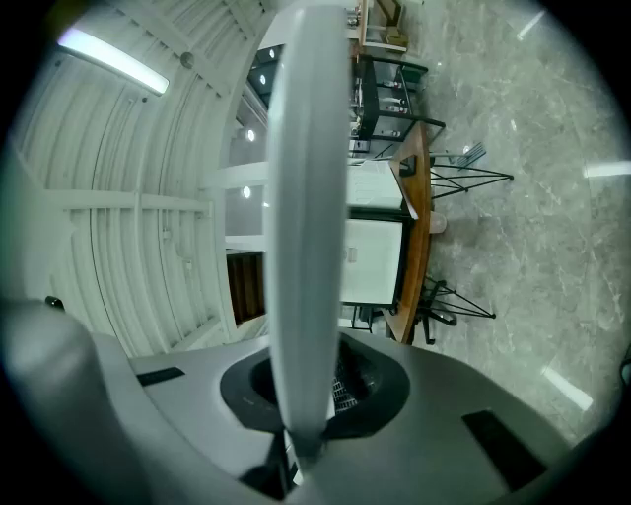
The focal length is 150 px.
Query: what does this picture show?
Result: A sideways fisheye view of an indoor room from a gripper camera, with a wooden table and white panels behind a pale bar that runs down the middle.
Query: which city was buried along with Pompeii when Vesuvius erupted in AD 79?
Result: Herculaneum was also buried in that eruption.
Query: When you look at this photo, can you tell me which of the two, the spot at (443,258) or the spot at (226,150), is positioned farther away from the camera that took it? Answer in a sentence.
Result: I'd go with the spot at (226,150).
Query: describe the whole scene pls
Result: The view is rotated, so the white ribbed ceiling is on the left and the shiny grey marbled floor is on the right. A wooden-topped table with white panels next to it and thin black-legged furniture sits just right of center. The pale body of the gripper fills the bottom, and a light-colored bar blocks the middle of the frame.
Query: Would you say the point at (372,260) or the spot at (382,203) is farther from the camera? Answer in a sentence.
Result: The more distant is the point at (372,260).
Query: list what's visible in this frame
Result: A pale gripper body with a vertical bar, a wooden-topped table, white panels, black metal furniture legs, a grey marbled floor, a white ribbed ceiling and several lights.
